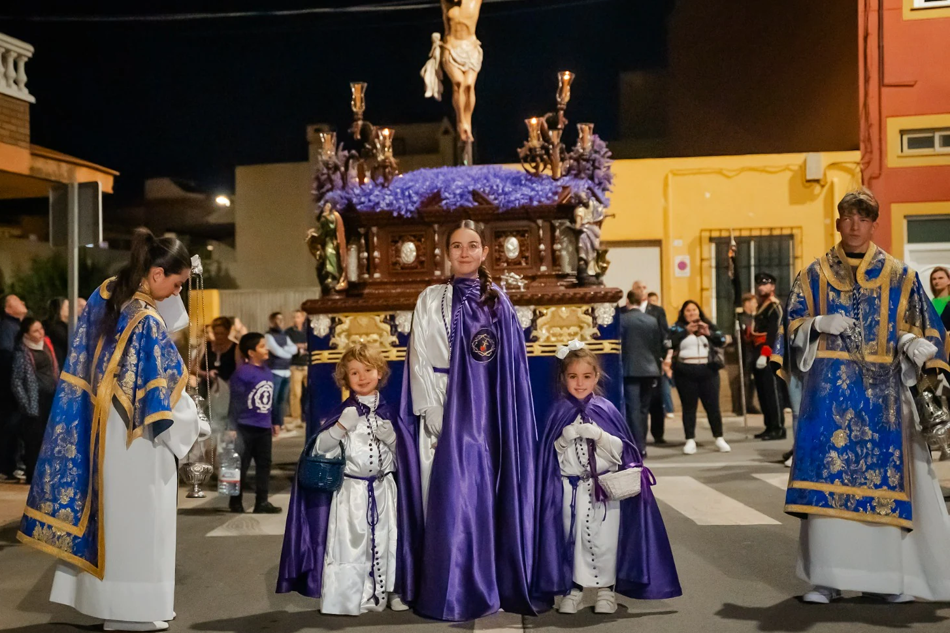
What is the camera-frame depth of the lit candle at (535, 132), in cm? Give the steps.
Edges: (533, 116), (538, 147)
True span across the view ≈ 30.0 cm
Apparent span = sqrt((538 - 533)^2 + (147 - 116)^2) = 31 px
Focal length ≈ 1070 px
Depth = focal length * true span / apparent span = 1070 * 30.0 / 31 = 1035.5 cm
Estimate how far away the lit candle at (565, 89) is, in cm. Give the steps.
Edges: (566, 70), (563, 108)
True span across the view ≈ 36.8 cm
Apparent span = sqrt((566 - 563)^2 + (108 - 70)^2) = 38 px
Depth = focal length * true span / apparent span = 1070 * 36.8 / 38 = 1036.2 cm
